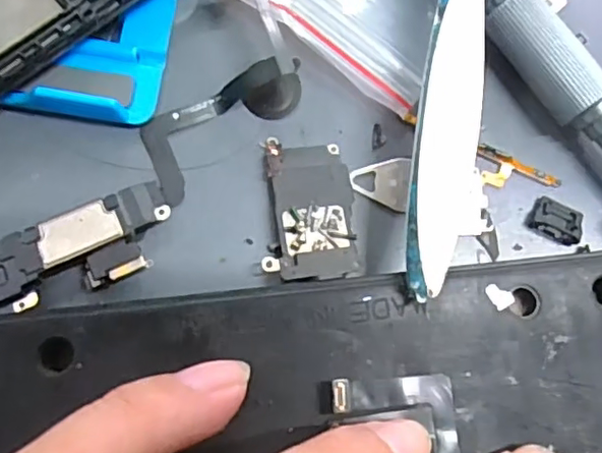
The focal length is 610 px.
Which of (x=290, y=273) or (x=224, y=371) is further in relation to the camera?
(x=290, y=273)

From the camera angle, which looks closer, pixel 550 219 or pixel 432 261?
pixel 432 261

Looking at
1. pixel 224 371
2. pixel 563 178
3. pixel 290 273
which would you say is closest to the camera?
pixel 224 371

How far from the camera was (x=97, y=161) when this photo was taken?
14.9cm

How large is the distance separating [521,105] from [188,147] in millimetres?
89

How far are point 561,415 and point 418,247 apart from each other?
4.8 cm

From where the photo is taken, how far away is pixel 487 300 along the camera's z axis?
5.27 inches

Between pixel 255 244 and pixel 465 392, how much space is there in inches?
2.29

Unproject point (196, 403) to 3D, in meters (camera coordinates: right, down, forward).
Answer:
(-0.019, 0.032, 0.111)

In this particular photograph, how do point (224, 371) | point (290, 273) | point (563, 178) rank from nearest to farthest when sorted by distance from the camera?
1. point (224, 371)
2. point (290, 273)
3. point (563, 178)

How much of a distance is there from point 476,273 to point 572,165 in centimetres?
5.0

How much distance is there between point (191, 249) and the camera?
0.146 m

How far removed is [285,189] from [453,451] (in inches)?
2.71

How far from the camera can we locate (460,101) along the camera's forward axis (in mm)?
138

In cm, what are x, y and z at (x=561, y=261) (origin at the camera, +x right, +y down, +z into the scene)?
(6.0, 0.8, 13.8)

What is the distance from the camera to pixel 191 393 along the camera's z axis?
0.366 feet

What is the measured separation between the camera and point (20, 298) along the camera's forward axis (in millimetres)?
133

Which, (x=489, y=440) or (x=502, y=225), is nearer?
(x=489, y=440)

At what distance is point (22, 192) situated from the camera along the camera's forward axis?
146 millimetres

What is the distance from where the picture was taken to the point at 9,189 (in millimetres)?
145

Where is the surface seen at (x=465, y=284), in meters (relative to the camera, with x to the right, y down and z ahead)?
(0.036, 0.013, 0.134)

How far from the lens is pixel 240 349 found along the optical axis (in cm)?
12.6
